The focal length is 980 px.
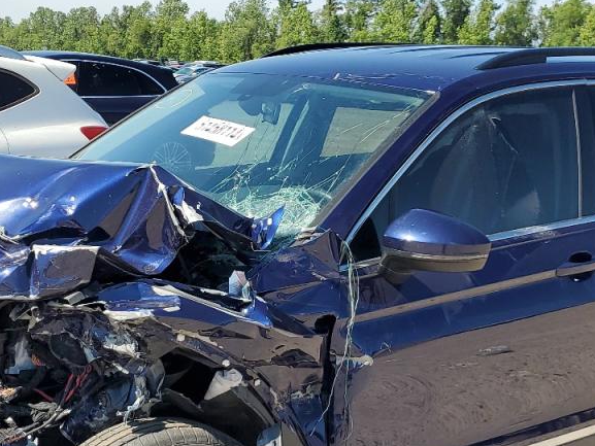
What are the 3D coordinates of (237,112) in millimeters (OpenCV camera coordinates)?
(-235, -428, 3857)

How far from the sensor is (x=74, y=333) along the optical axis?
2667 millimetres

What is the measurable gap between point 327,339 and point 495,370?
721mm

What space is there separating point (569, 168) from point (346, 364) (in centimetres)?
130

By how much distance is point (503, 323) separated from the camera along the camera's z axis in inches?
131

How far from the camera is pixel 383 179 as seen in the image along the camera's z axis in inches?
125

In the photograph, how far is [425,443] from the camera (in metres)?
3.18

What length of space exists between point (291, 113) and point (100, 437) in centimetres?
151

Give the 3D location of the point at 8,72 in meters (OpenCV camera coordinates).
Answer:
(-2.00, -1.04, 6.79)

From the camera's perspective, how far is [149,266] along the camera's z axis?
2707 mm

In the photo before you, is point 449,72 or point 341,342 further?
point 449,72

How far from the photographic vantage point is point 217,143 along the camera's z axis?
3734 mm

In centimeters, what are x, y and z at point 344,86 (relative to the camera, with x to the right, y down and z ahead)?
(17, -51, 371)

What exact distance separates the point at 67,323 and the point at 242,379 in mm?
511

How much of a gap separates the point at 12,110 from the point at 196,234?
422 cm

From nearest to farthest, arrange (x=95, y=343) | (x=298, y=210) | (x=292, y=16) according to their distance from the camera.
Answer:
(x=95, y=343)
(x=298, y=210)
(x=292, y=16)

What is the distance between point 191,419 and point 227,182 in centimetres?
98

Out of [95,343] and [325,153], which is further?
[325,153]

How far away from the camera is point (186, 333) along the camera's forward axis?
2602mm

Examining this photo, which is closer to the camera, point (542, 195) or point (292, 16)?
point (542, 195)

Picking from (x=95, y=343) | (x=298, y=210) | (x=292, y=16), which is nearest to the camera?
(x=95, y=343)

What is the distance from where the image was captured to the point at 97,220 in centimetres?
271

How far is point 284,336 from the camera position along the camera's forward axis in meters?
2.79
